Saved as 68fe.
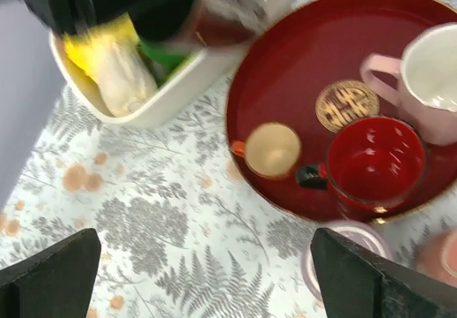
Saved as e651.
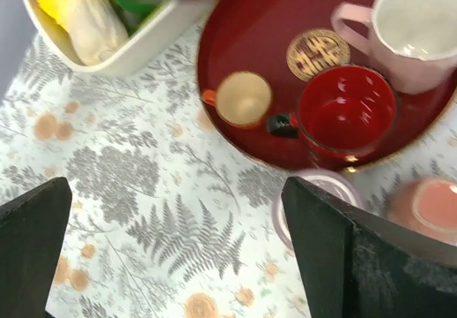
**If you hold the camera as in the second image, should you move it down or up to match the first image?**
Up

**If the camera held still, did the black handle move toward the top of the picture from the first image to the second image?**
Yes

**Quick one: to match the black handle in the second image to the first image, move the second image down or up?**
Down

